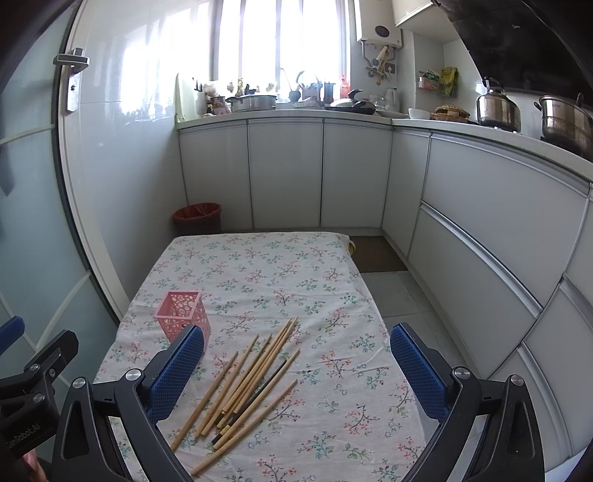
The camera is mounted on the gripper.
The cabinets at pixel (285, 174) has a depth from the camera of 1182 millimetres.
The depth of the chopsticks at pixel (245, 385) is 326 millimetres.
In the real scene, the cabinets at pixel (285, 174) and the chopsticks at pixel (245, 385) are separated by 1086 millimetres, point to point.
Comparing how far the spot at pixel (412, 423) and the spot at pixel (148, 159) are from the camera, the nearer is the spot at pixel (412, 423).
From the viewpoint of this photo, the spot at pixel (286, 392) is 324 millimetres away.
The real-world distance between the spot at pixel (148, 159) and the spot at pixel (236, 71) is approximately 1184 millimetres.
The distance between the lens and the spot at pixel (336, 162) is 1155 millimetres.
From the viewpoint of this photo, the spot at pixel (236, 71) is 1289 millimetres away.
